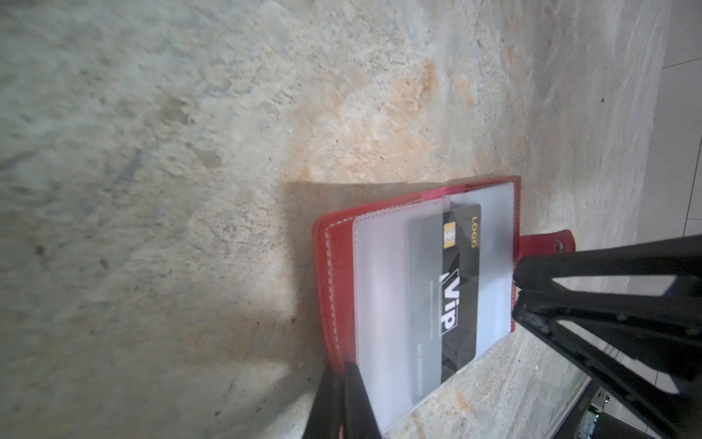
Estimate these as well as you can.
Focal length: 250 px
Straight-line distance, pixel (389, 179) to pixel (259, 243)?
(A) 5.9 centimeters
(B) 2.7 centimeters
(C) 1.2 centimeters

(A)

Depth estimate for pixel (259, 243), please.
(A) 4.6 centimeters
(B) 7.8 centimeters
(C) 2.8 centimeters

(B)

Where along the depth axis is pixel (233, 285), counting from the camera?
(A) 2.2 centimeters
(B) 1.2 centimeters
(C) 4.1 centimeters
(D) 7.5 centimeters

(D)

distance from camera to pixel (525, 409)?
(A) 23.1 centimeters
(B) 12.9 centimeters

(A)

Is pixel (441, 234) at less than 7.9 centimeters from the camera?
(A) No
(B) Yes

(A)

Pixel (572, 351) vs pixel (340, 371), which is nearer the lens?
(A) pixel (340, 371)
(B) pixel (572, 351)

(A)

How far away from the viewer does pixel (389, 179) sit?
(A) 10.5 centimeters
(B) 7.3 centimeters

(A)

